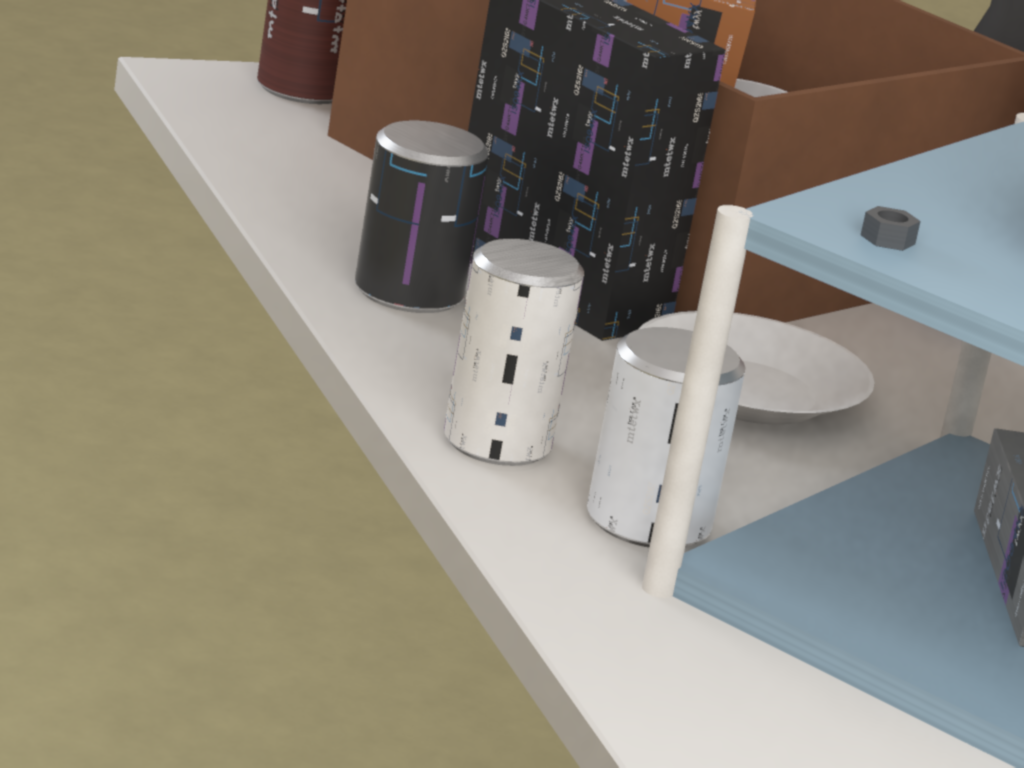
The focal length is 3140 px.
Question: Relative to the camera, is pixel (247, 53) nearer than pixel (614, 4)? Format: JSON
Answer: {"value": false}

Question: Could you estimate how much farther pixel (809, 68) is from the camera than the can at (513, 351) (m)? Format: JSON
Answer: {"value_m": 0.55}

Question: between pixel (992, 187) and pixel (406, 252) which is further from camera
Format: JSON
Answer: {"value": "pixel (406, 252)"}

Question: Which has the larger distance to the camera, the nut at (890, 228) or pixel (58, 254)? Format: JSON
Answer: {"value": "pixel (58, 254)"}

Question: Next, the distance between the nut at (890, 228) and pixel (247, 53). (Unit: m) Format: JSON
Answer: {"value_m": 3.96}

